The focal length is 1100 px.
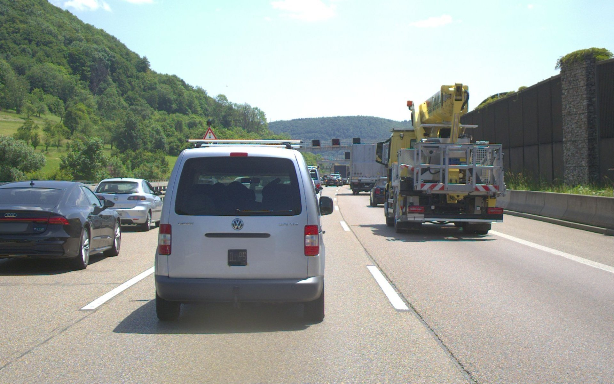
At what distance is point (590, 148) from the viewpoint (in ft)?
138

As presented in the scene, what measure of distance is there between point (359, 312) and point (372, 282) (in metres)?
3.39

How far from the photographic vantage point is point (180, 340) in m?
10.0

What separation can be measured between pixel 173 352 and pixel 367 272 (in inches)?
315

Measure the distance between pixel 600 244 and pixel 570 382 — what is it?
17.3 metres

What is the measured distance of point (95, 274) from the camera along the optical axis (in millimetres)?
16727

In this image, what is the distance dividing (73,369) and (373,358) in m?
2.45

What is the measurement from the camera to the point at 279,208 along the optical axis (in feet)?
34.5

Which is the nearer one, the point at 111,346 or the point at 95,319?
the point at 111,346

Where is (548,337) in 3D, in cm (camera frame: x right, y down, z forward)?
(230, 140, 1036)

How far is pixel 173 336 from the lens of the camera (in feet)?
34.0

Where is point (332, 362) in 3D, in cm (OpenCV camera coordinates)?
(22, 141, 896)

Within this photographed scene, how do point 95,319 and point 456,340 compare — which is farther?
point 95,319

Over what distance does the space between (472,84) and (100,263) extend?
11126 mm

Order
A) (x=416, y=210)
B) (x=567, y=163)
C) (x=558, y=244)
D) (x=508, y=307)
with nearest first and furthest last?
(x=508, y=307), (x=558, y=244), (x=416, y=210), (x=567, y=163)

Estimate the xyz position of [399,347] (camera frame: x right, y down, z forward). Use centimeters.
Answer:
(85, 143, 991)

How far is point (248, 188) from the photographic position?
11.1 metres

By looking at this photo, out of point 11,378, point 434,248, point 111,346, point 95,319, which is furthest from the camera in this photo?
point 434,248

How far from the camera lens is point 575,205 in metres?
34.8

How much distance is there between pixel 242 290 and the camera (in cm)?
1028

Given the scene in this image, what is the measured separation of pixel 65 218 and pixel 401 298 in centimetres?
561

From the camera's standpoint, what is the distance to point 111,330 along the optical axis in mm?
10713

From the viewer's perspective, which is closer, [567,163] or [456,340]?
[456,340]
